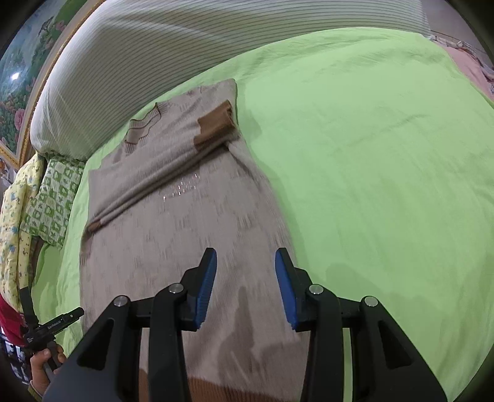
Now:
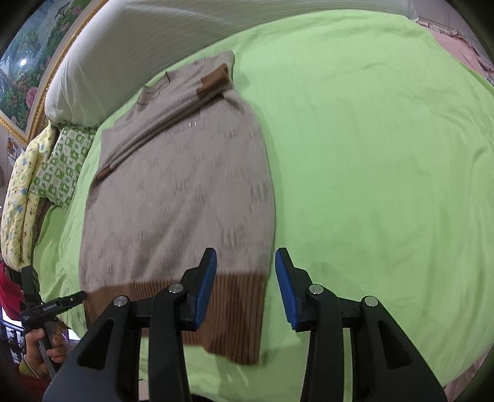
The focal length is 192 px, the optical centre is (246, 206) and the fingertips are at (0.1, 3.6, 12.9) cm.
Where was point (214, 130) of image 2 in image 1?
[220, 201]
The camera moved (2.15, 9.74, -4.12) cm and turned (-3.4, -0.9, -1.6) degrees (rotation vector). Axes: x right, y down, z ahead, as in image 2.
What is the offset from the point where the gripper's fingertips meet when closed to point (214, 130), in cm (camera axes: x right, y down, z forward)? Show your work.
Same point in image 1: (220, 201)
Lens distortion: too large to triangulate
Depth by eye ≈ 26.6 cm
Right of the camera ≈ -4.8 cm
Down from the camera ≈ -11.3 cm
Offset = (right, down, depth) − fingertips = (-4.8, -11.3, 26.6) − (0.1, 3.6, 12.9) = (-4.9, -14.9, 13.7) cm
If I closed now, would that point be between the fingertips? no
